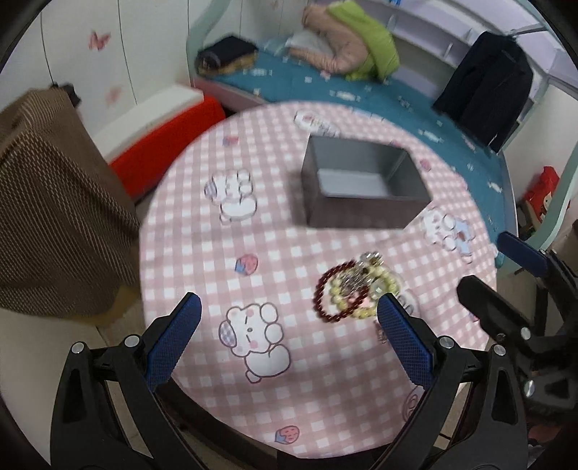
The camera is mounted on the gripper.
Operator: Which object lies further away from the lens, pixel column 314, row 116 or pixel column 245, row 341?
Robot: pixel column 314, row 116
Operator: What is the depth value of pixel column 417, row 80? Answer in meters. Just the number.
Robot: 1.193
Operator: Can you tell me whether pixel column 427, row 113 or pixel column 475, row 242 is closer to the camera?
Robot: pixel column 475, row 242
